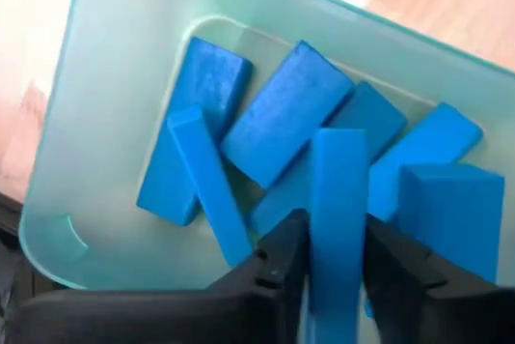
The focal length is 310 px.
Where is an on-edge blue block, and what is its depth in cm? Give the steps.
Location: (192, 136)
Opposite edges: (198, 192), (226, 180)
Apparent size = sqrt((226 - 198)^2 + (192 - 180)^2) = 30 px
Real size: about 1.4 cm
Distance = focal length * real size / apparent size = 310 * 1.4 / 30 = 14.5 cm
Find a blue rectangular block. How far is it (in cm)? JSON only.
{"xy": [215, 71], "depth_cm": 14.8}
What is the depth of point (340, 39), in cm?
15.6
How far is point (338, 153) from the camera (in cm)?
8.0
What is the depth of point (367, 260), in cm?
8.9
